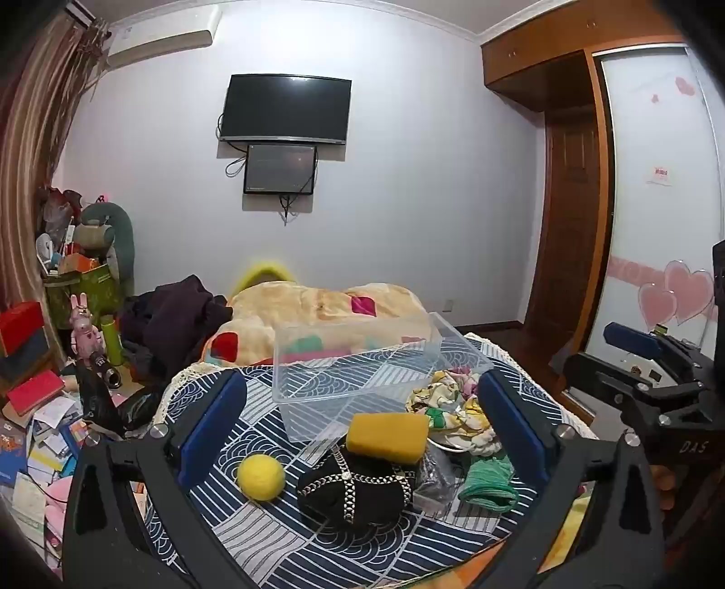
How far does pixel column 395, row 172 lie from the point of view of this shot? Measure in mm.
~1652 millimeters
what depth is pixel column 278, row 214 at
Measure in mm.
~1536 millimeters
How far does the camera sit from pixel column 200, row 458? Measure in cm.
~6.7 centimeters
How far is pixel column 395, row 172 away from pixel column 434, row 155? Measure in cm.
~32.5 centimeters
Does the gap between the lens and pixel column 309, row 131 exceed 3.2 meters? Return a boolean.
false
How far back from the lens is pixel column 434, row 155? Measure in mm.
~1685 millimeters
